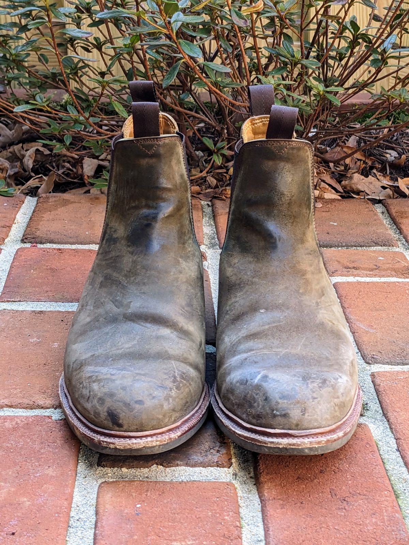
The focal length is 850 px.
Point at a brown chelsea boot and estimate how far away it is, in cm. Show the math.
Location: (141, 302)
Opposite edges: (130, 452), (152, 84)
Apparent size = √((152 - 130)² + (452 - 84)²) = 369 px
Real size ≈ 27.0 cm
Depth = focal length · real size / apparent size = 850 · 27.0 / 369 = 62.2 cm
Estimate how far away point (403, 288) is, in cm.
76.8
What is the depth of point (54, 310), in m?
0.728
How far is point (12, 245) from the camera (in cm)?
84.0
